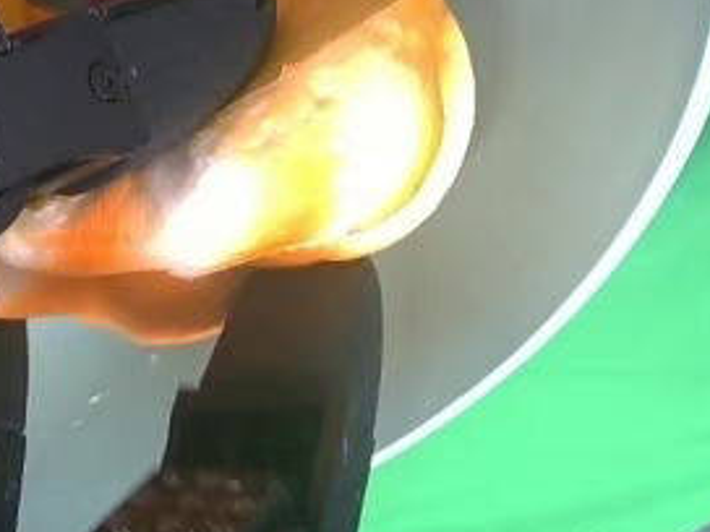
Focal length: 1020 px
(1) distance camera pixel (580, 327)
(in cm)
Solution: 36.7
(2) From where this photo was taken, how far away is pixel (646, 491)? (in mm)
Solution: 519
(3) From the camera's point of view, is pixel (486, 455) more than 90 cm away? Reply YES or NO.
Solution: NO
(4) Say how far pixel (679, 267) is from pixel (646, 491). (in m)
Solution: 0.199
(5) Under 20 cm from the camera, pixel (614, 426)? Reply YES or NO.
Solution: NO
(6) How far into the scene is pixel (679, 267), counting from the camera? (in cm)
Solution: 35.8
